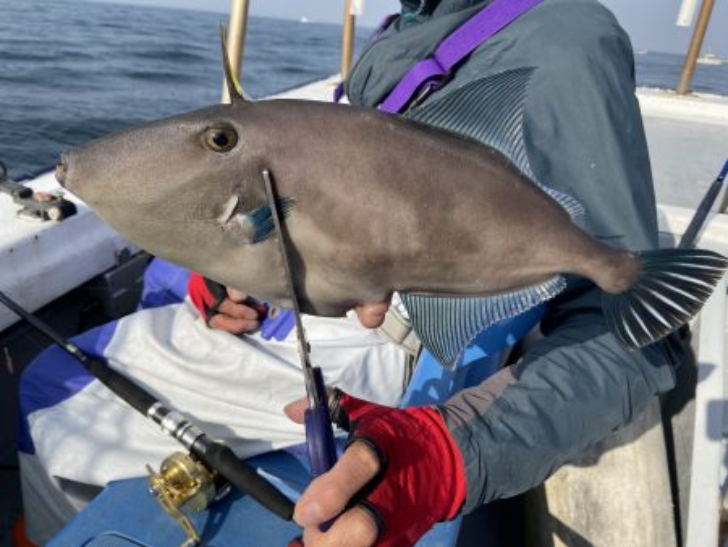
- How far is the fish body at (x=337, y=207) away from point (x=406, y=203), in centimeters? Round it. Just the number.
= 4
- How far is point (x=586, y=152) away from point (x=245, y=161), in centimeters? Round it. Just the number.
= 25
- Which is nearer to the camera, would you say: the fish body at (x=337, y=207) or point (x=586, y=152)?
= fish body at (x=337, y=207)
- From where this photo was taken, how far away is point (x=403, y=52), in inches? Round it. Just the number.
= 30
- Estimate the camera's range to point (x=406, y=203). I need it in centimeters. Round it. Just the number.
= 53
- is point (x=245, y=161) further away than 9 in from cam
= yes
